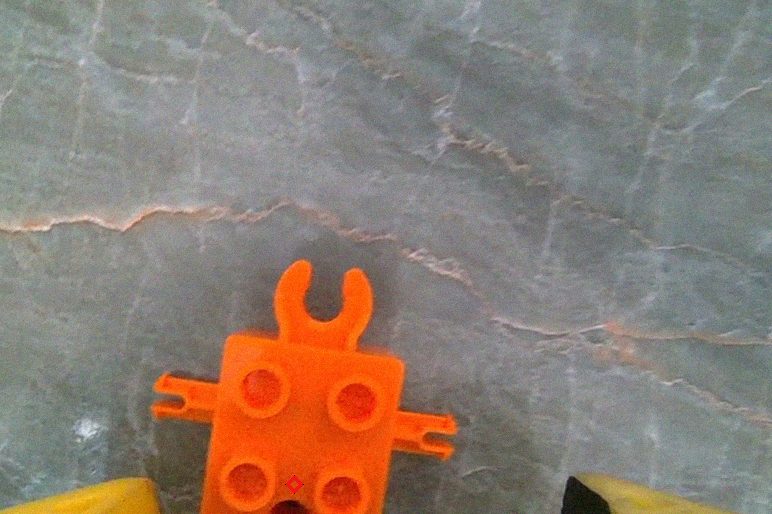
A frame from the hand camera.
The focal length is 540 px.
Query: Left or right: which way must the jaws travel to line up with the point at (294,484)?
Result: Left.
